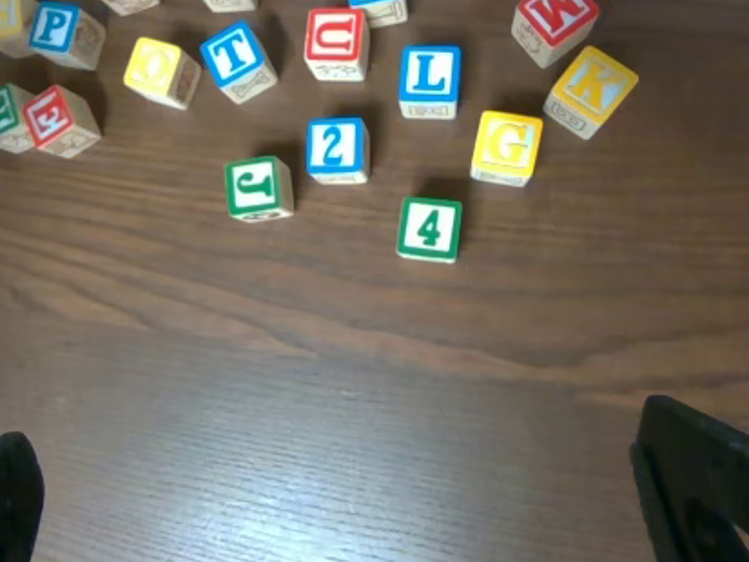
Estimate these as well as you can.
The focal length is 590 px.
From the camera's view, does the cube at pixel 260,191 sit to the right or to the left of the block at pixel 595,86?
left
Would the fingertips move past the cube at pixel 260,191 with the gripper advancing 10 cm?
no
As the frame is displayed, does the cube at pixel 260,191 sit down or up from the block at pixel 595,86?
down
